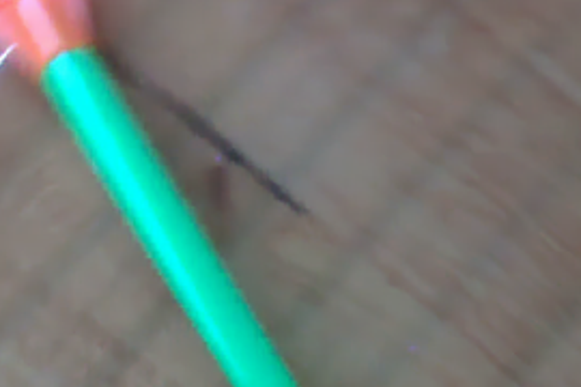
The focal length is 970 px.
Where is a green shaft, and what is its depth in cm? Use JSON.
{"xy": [80, 87], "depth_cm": 35.4}
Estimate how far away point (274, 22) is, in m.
0.379
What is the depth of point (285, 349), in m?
0.373
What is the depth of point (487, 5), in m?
0.385
